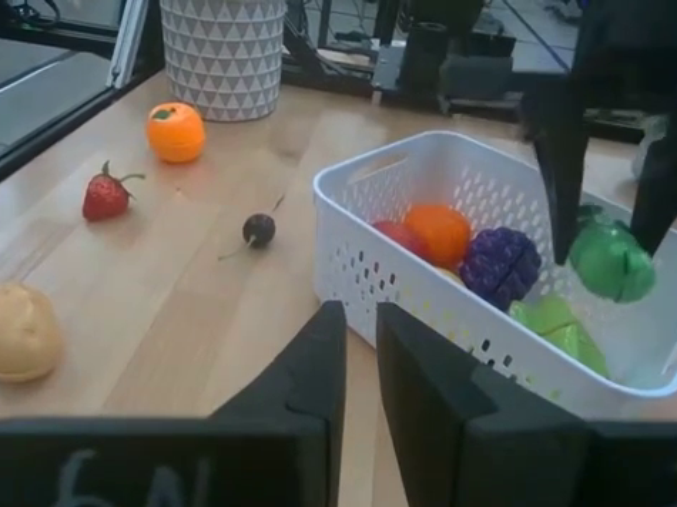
Query: For an observer way out past the red strawberry at pixel 107,197 and the tan potato-shaped toy, facing the camera, which would be the background object, the red strawberry at pixel 107,197 or the tan potato-shaped toy?
A. the tan potato-shaped toy
B. the red strawberry
Result: A.
Query: After a horizontal flip of this photo, the tan potato-shaped toy would be on which side of the gripper: left or right?
A. left
B. right
Result: B.
